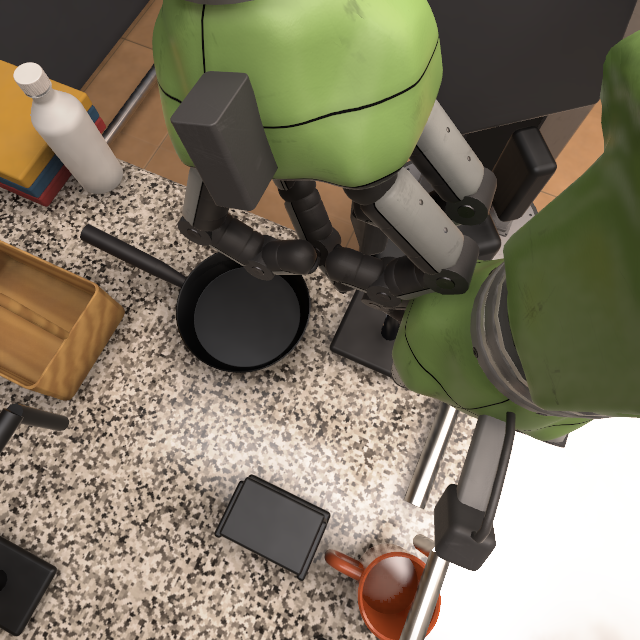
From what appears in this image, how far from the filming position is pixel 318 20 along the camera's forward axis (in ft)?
0.388

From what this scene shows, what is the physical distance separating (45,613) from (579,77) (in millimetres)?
659

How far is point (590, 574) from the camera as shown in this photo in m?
0.501

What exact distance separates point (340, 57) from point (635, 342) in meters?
0.098

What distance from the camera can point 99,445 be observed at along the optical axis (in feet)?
1.813

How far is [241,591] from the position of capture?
504 mm

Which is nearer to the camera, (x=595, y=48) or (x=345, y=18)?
(x=345, y=18)

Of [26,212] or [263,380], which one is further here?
[26,212]

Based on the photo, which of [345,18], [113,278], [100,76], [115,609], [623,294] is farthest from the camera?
[100,76]

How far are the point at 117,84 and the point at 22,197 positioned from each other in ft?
4.875

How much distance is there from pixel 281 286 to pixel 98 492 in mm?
317

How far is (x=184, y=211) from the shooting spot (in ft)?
0.692

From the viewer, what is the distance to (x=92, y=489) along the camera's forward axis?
1.763 ft

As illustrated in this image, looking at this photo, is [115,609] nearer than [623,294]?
No

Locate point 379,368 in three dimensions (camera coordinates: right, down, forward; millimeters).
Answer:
(70, 57, 565)

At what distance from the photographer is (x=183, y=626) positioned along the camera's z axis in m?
0.494

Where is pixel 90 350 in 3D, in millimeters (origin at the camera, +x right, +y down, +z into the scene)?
(-269, 36, 560)

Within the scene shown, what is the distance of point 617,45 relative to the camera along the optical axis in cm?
7.2

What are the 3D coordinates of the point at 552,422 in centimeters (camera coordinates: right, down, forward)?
(8.8, 3.9, 18.2)

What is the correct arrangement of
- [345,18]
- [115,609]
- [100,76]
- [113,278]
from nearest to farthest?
[345,18]
[115,609]
[113,278]
[100,76]

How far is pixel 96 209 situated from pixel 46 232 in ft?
0.234

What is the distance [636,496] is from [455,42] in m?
0.521

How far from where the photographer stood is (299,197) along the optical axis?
23.2cm
